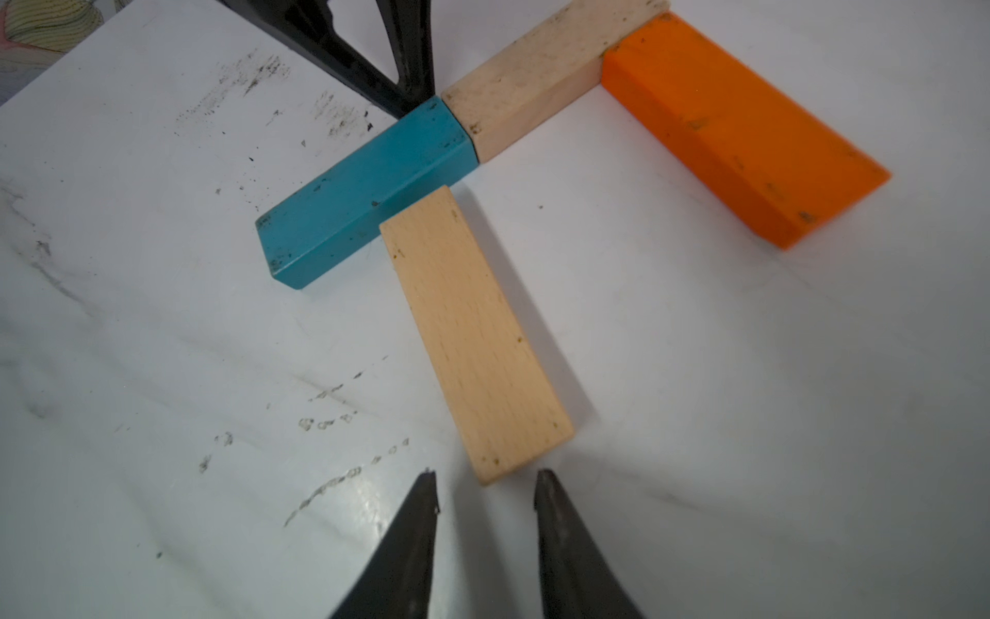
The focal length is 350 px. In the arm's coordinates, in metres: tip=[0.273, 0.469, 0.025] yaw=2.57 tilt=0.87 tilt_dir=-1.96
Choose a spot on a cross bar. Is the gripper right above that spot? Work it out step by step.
Cross bar: pixel (471, 333)
Spot straight below the gripper: (491, 490)
Offset right in the image ≈ -0.003 m
Offset up in the image ≈ 0.041 m
Image right, in the arm's axes = (cos(yaw), sin(yaw)) = (cos(2.57), sin(2.57)) = (-0.841, 0.541)
Image up, in the arm's axes = (-sin(yaw), cos(yaw)) = (-0.541, -0.841)
Move = offset right × image right + offset up × image up = -0.003 × (-0.841, 0.541) + 0.041 × (-0.541, -0.841) = (-0.020, -0.036) m
Goal = tip + move = (0.273, 0.469) + (-0.020, -0.036) = (0.253, 0.433) m
Distance to move = √((-0.020)² + (-0.036)²) = 0.041 m
Lined up (within 0.02 m)? 0.041 ≥ 0.02, so no
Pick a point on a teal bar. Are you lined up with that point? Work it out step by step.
Teal bar: pixel (364, 199)
Spot straight below the gripper: (491, 490)
Offset right in the image ≈ -0.045 m
Offset up in the image ≈ 0.091 m
Image right, in the arm's axes = (cos(yaw), sin(yaw)) = (cos(2.57), sin(2.57)) = (-0.841, 0.541)
Image up, in the arm's axes = (-sin(yaw), cos(yaw)) = (-0.541, -0.841)
Move = offset right × image right + offset up × image up = -0.045 × (-0.841, 0.541) + 0.091 × (-0.541, -0.841) = (-0.011, -0.101) m
Goal = tip + move = (0.273, 0.469) + (-0.011, -0.101) = (0.262, 0.368) m
Distance to move = √((-0.011)² + (-0.101)²) = 0.102 m
Lined up (within 0.02 m)? 0.102 ≥ 0.02, so no
